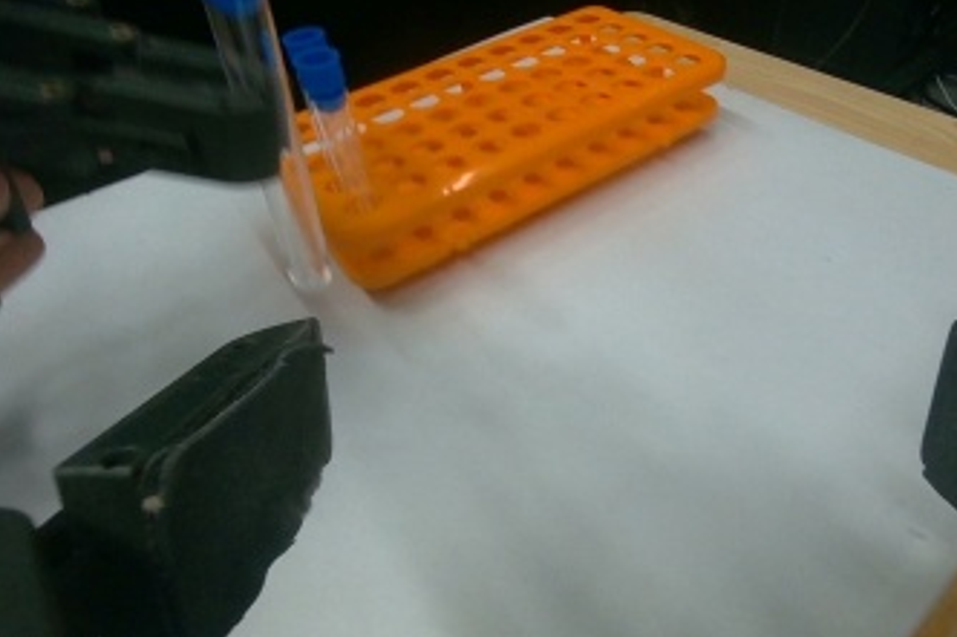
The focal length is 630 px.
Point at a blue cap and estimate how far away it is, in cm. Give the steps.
Location: (318, 61)
Endpoints: (313, 51), (327, 107)
Apparent size = √((327 − 313)² + (107 − 51)²) = 58 px
True size ≈ 2.1 cm
Distance = focal length × true size / apparent size = 630 × 2.1 / 58 = 22.8 cm
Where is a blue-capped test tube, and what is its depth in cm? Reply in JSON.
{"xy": [246, 59], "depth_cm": 15.6}
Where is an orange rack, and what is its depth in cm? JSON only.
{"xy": [500, 128], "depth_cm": 31.6}
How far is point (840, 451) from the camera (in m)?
0.228
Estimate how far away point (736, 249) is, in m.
0.310
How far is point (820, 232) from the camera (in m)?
0.314
